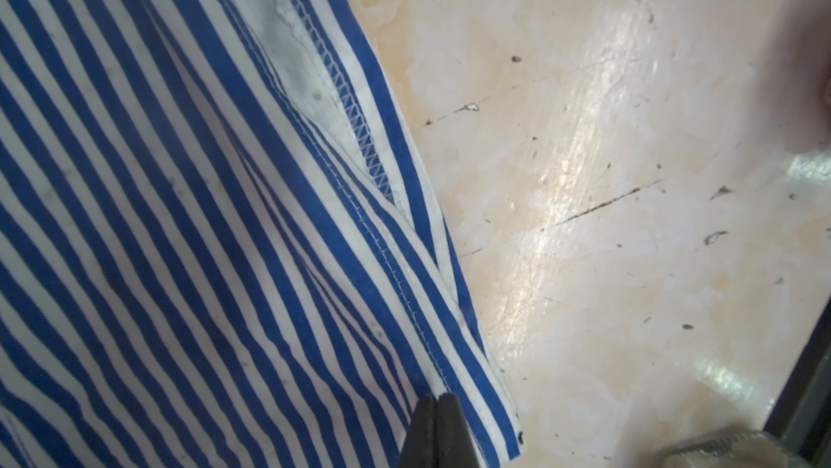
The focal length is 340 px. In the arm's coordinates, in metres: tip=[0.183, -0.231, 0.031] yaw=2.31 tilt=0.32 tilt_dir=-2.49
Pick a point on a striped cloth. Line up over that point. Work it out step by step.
Striped cloth: at (209, 309)
Going straight down, the gripper lands at: (430, 382)
Error right in the picture ~ -0.073 m
Error up in the picture ~ 0.024 m
Picture right, in the arm's axes = (cos(yaw), sin(yaw)) = (cos(2.31), sin(2.31)) = (-0.674, 0.739)
Picture up, in the arm's axes = (-sin(yaw), cos(yaw)) = (-0.739, -0.674)
Move = error right * picture right + error up * picture up = -0.073 * (-0.674, 0.739) + 0.024 * (-0.739, -0.674) = (0.031, -0.070) m
New position = tip + move = (0.183, -0.231) + (0.031, -0.070) = (0.214, -0.301) m
Length of the move = sqrt(0.031**2 + (-0.070)**2) = 0.077 m
Lined up before the move (within 0.02 m)? 0.077 >= 0.02, so no
